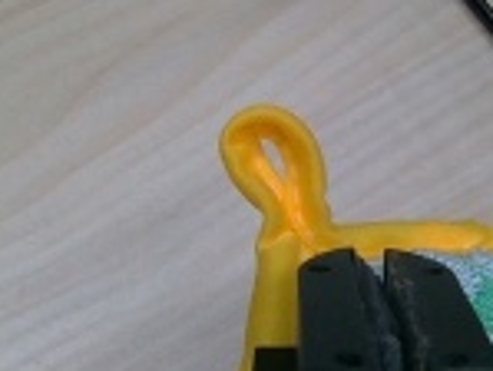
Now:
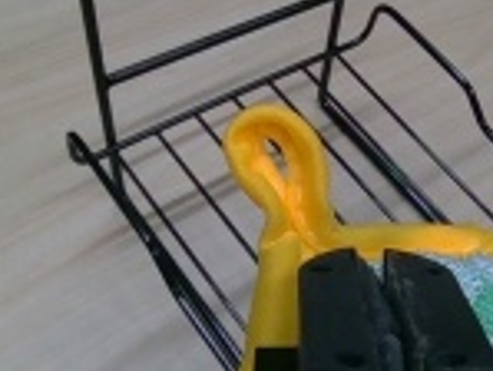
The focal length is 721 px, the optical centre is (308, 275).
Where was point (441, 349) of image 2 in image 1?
on the gripper
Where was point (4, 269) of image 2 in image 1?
out of view
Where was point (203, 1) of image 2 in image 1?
out of view
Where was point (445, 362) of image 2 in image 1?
on the gripper
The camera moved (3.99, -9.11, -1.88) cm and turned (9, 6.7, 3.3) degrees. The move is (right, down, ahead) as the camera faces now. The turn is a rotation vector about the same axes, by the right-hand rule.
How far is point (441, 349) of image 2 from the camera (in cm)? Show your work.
In image 1: it moves with the camera, so can't triangulate
Depth ≈ 8.5 cm
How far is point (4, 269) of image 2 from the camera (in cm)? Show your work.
In image 1: out of view, so can't triangulate
Depth ≈ 27.6 cm
